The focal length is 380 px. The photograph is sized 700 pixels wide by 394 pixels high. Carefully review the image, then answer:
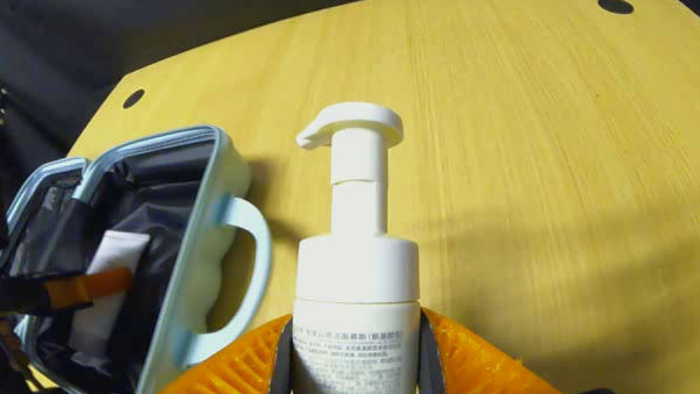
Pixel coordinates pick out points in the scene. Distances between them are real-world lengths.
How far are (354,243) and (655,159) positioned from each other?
296mm

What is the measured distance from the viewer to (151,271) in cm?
33.2

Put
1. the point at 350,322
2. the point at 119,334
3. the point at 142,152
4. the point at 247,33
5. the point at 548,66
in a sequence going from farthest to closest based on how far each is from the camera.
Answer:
the point at 247,33, the point at 142,152, the point at 548,66, the point at 119,334, the point at 350,322

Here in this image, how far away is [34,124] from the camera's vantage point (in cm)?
64.8

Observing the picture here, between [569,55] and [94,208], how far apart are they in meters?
0.606

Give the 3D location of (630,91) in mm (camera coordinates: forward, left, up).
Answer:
(288, -288, 115)

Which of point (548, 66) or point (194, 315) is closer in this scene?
point (194, 315)

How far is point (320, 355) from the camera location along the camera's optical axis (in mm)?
113

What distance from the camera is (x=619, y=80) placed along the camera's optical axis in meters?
0.301

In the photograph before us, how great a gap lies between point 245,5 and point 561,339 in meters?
0.707

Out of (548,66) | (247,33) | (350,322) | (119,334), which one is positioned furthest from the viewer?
(247,33)

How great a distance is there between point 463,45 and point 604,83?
0.179m

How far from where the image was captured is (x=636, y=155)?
0.255 m

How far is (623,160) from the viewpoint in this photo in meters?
0.257

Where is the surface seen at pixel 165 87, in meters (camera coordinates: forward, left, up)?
(0.609, 0.346, 0.224)

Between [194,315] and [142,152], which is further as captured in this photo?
[142,152]

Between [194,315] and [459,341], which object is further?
[194,315]

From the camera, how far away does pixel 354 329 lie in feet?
0.368

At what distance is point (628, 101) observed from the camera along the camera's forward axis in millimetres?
284

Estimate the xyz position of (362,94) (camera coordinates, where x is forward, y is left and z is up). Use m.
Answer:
(0.411, -0.014, 0.132)

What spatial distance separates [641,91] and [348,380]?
395 millimetres

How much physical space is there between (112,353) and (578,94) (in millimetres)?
547

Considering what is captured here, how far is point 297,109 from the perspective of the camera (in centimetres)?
43.3
